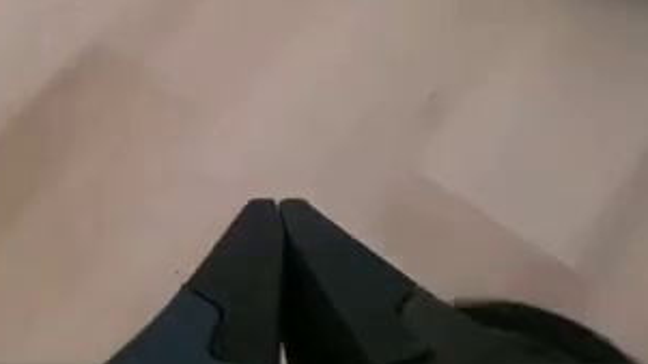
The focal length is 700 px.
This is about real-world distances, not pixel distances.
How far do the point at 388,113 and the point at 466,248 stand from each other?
3.9cm

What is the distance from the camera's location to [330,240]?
9.0cm

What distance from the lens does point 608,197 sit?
0.180m

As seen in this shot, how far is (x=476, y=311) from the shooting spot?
165mm

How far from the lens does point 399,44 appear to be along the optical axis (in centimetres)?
19.4

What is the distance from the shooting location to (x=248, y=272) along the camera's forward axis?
3.15 inches

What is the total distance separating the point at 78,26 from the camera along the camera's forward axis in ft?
0.635

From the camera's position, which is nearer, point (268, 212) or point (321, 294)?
point (321, 294)

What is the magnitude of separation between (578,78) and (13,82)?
0.503 ft

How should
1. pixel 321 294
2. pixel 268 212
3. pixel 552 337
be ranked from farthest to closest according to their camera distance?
pixel 552 337, pixel 268 212, pixel 321 294

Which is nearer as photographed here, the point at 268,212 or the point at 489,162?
the point at 268,212

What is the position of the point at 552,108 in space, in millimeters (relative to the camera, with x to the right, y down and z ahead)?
(57, -19, 188)

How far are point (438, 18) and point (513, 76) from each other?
0.026 meters

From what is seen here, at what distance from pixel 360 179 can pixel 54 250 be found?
0.079 m

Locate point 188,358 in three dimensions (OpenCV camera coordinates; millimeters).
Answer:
(-12, 15, 61)

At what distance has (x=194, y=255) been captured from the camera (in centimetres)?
17.0

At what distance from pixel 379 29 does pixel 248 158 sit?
0.053 metres

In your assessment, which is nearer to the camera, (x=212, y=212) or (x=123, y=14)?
(x=212, y=212)

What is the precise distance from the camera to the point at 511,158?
18.3 cm

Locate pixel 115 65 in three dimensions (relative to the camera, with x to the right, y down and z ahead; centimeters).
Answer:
(-5.9, -3.3, 18.9)

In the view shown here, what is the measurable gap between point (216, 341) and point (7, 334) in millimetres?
119

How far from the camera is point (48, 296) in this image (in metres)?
0.165

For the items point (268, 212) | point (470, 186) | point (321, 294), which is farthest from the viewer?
point (470, 186)
